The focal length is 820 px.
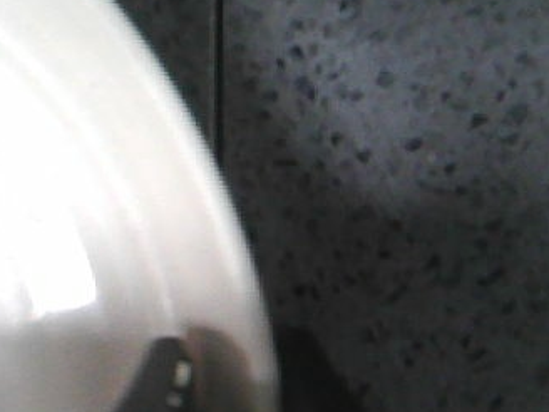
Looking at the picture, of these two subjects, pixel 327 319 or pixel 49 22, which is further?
pixel 327 319

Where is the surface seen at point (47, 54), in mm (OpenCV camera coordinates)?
(-31, -21, 112)

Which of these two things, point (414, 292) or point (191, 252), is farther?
point (414, 292)

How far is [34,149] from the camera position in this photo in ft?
0.397

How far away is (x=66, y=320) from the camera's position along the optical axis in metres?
0.127

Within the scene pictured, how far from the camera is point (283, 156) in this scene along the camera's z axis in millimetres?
129

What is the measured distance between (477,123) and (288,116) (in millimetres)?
29

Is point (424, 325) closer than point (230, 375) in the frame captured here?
No

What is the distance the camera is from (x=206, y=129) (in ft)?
0.425

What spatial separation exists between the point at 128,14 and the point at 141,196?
0.033 metres

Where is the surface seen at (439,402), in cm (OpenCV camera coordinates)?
(2.6, 3.1, 13.2)

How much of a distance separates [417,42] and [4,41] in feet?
0.201

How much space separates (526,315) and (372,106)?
0.040 meters

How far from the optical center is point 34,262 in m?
0.126

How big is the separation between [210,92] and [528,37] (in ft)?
0.160

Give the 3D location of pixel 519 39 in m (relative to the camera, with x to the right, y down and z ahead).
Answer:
(0.037, -0.025, 0.125)

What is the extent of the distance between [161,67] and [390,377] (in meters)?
0.061

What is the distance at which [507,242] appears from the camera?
0.423ft

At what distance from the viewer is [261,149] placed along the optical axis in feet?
0.425

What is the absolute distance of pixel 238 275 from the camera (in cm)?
10.7

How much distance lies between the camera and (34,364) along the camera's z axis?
0.129m
